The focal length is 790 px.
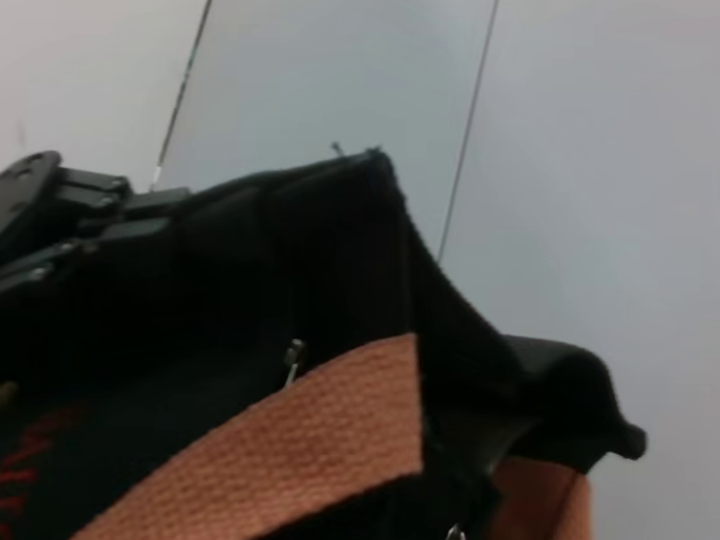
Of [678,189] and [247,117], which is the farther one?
[247,117]

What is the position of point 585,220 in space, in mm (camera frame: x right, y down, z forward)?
(147, -33, 518)

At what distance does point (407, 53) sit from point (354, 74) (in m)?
0.051

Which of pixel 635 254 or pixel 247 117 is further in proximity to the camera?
pixel 247 117

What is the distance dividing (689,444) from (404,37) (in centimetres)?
37.3

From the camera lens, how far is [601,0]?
55.6cm

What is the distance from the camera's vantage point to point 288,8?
715 mm

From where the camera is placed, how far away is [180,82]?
2.527 feet

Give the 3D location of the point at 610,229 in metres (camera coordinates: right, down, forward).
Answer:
(0.160, -0.026, 0.507)

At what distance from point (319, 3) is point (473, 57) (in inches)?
6.74

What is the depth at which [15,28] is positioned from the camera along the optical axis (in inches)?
25.79

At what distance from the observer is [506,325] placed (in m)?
0.528

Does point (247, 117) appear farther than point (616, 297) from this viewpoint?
Yes

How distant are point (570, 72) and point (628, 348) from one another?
198mm

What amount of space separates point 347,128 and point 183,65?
0.716ft

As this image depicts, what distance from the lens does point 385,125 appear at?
24.63 inches

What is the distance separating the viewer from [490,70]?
588 millimetres

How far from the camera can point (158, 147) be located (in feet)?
2.502

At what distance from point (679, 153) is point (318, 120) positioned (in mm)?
293

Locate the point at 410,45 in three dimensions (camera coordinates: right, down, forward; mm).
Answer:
(40, -179, 633)

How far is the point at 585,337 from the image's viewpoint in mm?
498
